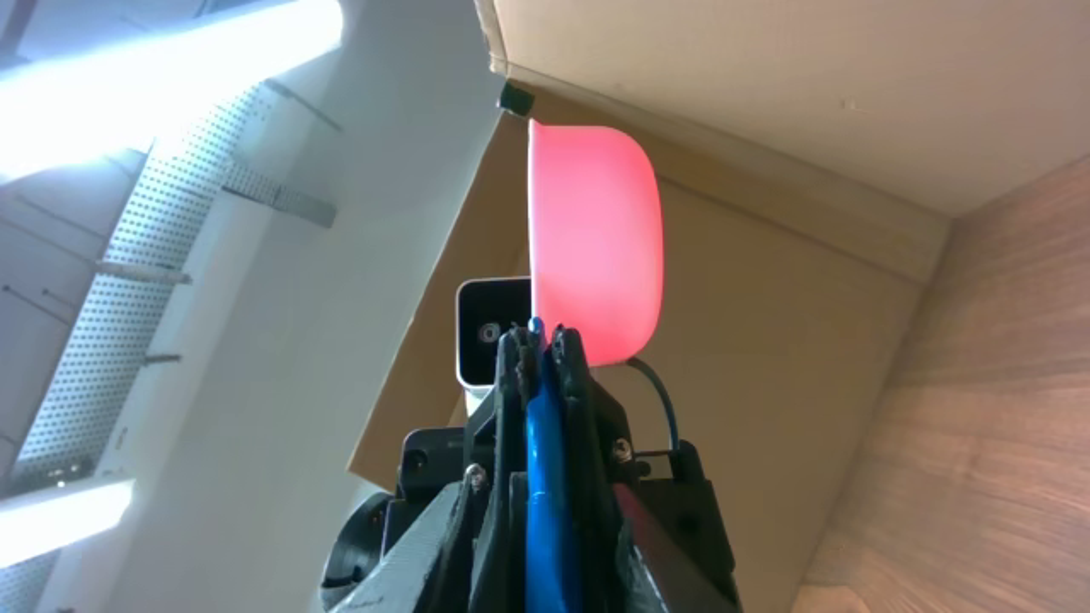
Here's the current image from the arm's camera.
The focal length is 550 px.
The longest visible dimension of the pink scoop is sixty-two millimetres.
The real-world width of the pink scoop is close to thirty-three millimetres.
